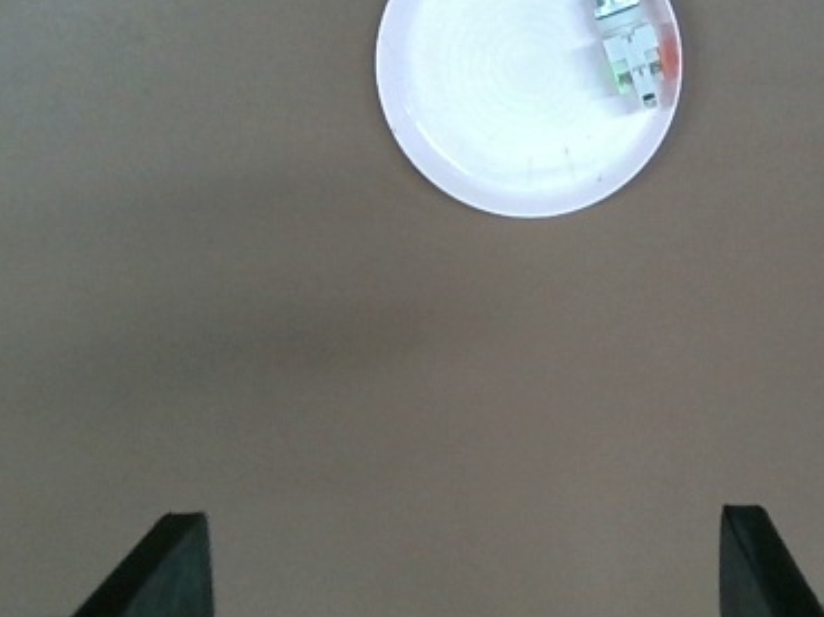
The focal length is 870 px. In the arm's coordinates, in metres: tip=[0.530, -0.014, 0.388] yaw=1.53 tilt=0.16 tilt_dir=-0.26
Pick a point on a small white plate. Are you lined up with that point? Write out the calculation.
Small white plate: at (502, 103)
Spot straight below the gripper: (531, 147)
Gap right in the image ≈ -0.018 m
Gap up in the image ≈ 0.027 m
Image right, in the arm's axes = (cos(yaw), sin(yaw)) = (cos(1.53), sin(1.53)) = (0.041, 0.999)
Image up, in the arm's axes = (-sin(yaw), cos(yaw)) = (-0.999, 0.041)
Move = gap right × image right + gap up × image up = -0.018 × (0.041, 0.999) + 0.027 × (-0.999, 0.041) = (-0.028, -0.017) m
Goal = tip + move = (0.530, -0.014) + (-0.028, -0.017) = (0.502, -0.031) m
Length of the move = √((-0.028)² + (-0.017)²) = 0.033 m
Lined up (within 0.02 m)? 0.033 ≥ 0.02, so no
